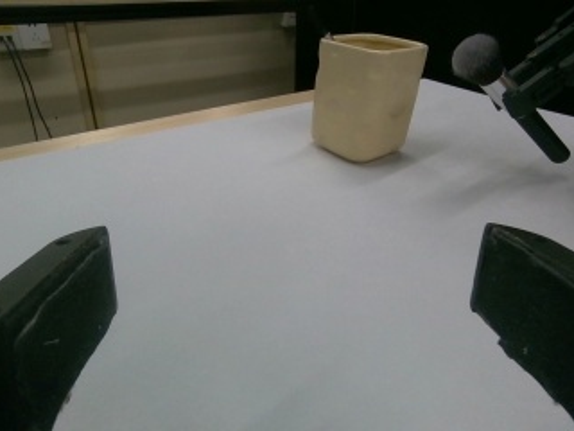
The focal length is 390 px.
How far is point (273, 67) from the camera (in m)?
1.79
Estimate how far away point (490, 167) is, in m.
0.39
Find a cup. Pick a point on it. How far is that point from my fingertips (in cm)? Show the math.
Where the fingertips would meet: at (288, 242), depth ≈ 11.4 cm
Cup: at (372, 63), depth ≈ 33.6 cm
Ahead = object depth - fingertip depth = 33.6 - 11.4 = 22.2 cm
Right of the fingertips ≈ 9.2 cm
Down from the fingertips ≈ -13.9 cm
Total distance = sqrt(ahead^2 + right^2 + down^2) = sqrt(22.2^2 + 9.2^2 + (-13.9)^2) = 27.8 cm
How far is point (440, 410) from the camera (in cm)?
17.9
